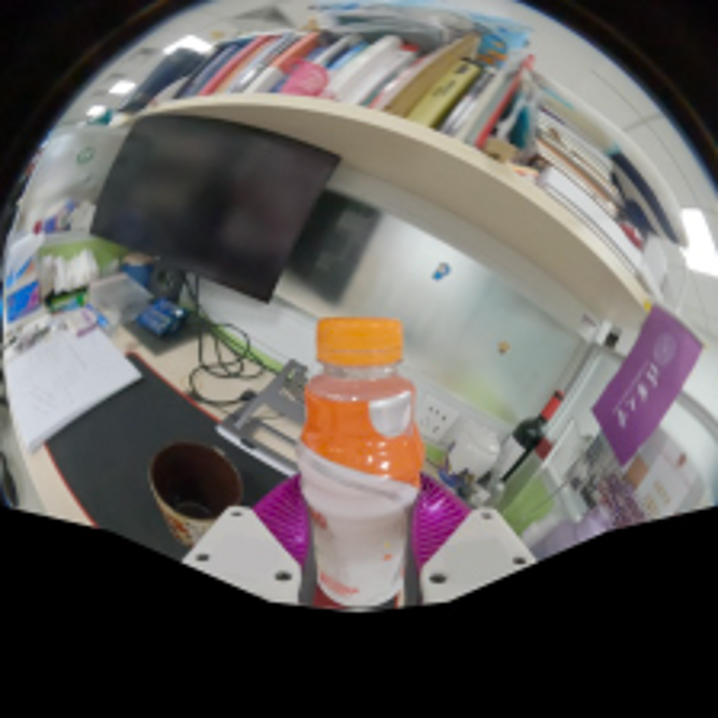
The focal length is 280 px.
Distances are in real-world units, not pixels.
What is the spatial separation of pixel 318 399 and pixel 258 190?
48.8 centimetres

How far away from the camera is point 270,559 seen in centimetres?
6.4

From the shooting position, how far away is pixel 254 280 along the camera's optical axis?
499 millimetres

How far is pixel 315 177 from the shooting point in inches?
16.78

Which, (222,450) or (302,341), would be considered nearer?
(222,450)

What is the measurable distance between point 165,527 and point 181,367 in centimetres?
33.1

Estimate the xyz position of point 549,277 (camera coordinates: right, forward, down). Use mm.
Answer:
(383, 455, -163)

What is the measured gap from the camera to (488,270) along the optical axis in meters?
0.489

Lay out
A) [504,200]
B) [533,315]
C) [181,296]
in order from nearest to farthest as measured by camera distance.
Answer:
[504,200], [533,315], [181,296]

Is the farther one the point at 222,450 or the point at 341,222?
the point at 341,222

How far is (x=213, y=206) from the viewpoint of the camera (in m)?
0.420

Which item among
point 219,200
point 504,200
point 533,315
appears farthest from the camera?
point 533,315

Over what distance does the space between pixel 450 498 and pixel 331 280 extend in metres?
0.511

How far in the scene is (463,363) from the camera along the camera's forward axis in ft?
1.829

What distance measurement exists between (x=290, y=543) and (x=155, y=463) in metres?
0.187

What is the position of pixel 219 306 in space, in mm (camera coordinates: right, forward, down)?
(-329, 587, -120)

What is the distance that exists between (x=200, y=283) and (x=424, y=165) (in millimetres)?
547

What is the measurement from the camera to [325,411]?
97 millimetres

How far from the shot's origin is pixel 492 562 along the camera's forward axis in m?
0.059

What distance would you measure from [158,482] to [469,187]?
0.497m

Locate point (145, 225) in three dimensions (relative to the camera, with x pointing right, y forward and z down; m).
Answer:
(-0.454, 0.402, -0.278)

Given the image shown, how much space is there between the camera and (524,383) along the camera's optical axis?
21.31 inches

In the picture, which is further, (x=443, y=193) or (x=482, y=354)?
(x=482, y=354)
